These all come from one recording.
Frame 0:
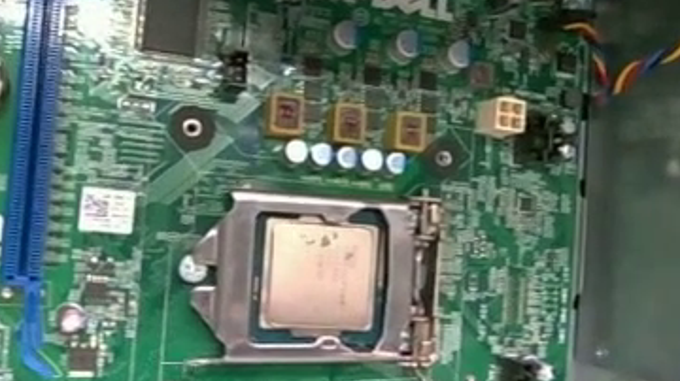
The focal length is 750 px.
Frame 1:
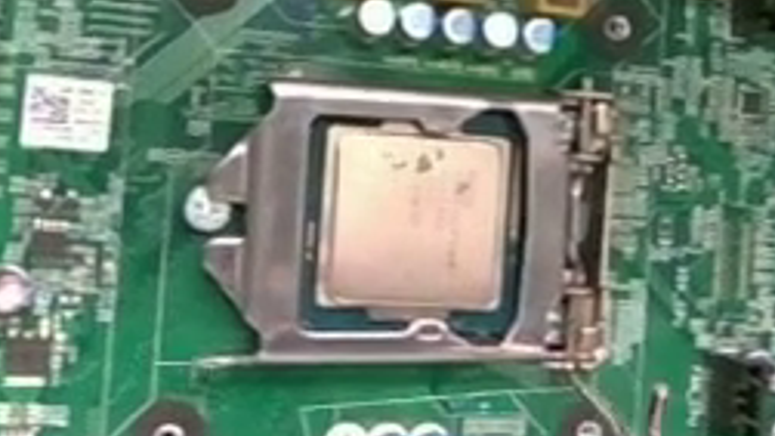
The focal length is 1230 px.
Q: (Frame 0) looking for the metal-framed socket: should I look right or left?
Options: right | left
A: left
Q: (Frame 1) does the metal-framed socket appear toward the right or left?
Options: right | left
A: left
